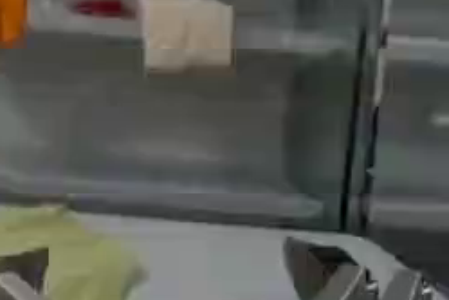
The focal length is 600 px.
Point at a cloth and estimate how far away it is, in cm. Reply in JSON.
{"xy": [188, 22], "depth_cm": 129.2}
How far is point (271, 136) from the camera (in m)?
1.670
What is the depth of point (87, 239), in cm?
65.0
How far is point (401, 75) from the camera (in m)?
1.639
